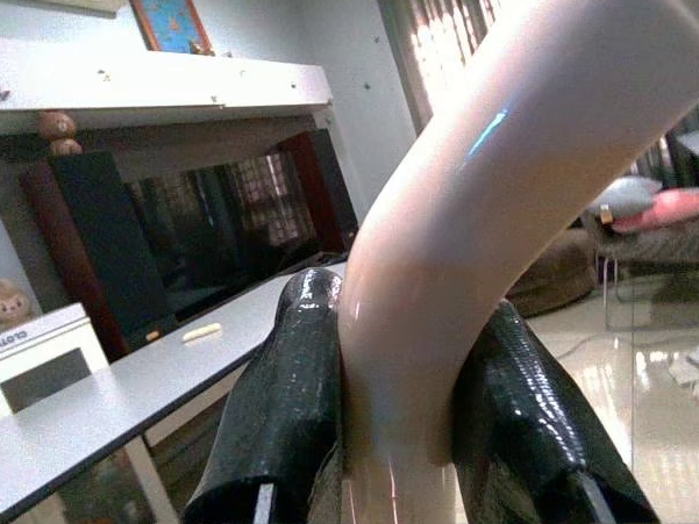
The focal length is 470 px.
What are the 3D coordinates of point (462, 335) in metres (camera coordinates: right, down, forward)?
(0.015, 0.010, 0.064)

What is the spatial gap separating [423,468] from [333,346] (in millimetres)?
27

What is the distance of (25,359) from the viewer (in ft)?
4.052

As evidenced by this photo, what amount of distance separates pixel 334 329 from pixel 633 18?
0.219ft

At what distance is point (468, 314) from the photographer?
0.062 meters

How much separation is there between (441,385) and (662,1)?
0.217 ft

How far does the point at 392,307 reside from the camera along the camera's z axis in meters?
0.062

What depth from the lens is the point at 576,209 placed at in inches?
2.77

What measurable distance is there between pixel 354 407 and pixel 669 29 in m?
0.076

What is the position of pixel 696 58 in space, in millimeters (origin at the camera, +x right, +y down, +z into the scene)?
(57, -34, 77)

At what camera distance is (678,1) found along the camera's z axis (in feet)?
0.229

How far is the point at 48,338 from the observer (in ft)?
4.211

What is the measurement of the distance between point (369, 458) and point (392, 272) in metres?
0.032

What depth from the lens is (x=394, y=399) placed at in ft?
0.229

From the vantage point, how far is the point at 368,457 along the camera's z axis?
7.4 centimetres

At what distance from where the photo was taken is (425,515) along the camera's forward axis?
79 mm

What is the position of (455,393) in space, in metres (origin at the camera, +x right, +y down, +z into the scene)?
(0.016, 0.020, 0.071)
